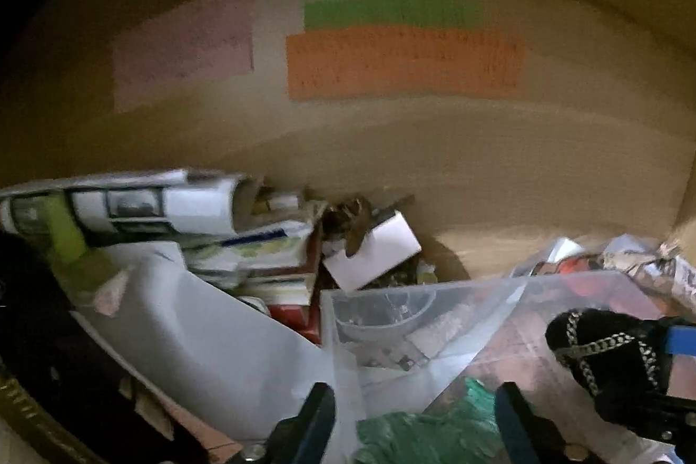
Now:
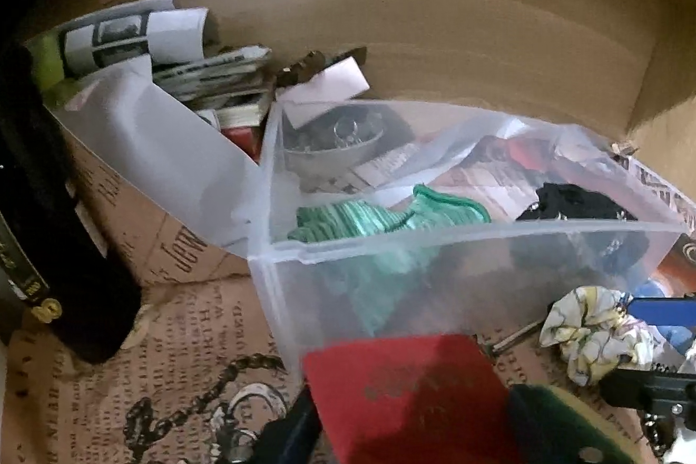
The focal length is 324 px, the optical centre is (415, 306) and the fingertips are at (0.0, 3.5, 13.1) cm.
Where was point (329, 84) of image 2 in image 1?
[378, 248]
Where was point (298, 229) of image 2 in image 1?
[360, 447]
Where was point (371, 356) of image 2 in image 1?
out of view
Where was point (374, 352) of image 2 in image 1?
out of view
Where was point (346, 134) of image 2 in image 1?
[400, 302]
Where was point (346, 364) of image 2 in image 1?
out of view
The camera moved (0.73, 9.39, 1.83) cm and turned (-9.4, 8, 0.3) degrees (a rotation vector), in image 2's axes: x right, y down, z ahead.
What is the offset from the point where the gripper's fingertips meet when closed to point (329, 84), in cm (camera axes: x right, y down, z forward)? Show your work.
Match in image 1: (378, 248)
Lens distortion: too large to triangulate
Depth by eye ≈ 20.8 cm
Right of the camera ≈ -6.9 cm
Down from the camera ≈ -17.7 cm
Offset = (right, down, depth) - fingertips = (-6.9, -17.7, 20.8) - (0.0, 3.5, 13.1) = (-6.9, -21.2, 7.7) cm
If I closed now, would that point be between the fingertips? no
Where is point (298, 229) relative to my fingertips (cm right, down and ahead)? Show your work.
Match in image 1: (360, 447)
Lens distortion: too large to triangulate
Depth by eye ≈ 15.0 cm
Right of the camera ≈ -5.8 cm
Down from the camera ≈ -3.8 cm
Offset = (right, down, depth) - fingertips = (-5.8, -3.8, 15.0) - (0.0, 3.5, 13.1) = (-5.8, -7.3, 1.9) cm
If I closed now, would that point be between the fingertips? no
